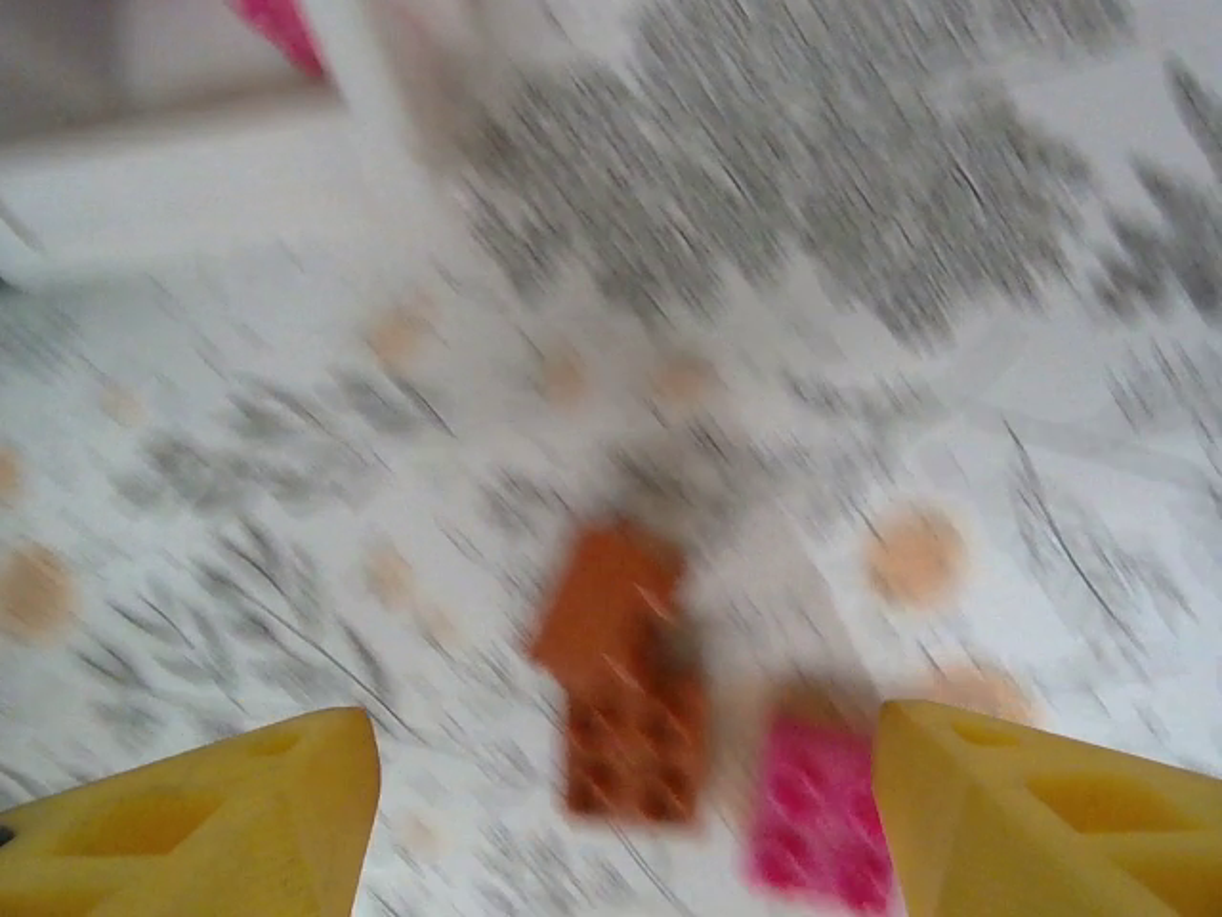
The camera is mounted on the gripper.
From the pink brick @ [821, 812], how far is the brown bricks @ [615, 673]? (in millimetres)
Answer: It's about 50mm.
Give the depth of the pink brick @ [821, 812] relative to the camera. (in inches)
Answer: The depth is 6in.
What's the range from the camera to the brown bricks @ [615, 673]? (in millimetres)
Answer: Maybe 150mm.
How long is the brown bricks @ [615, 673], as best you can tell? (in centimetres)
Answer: Roughly 6cm at its longest.
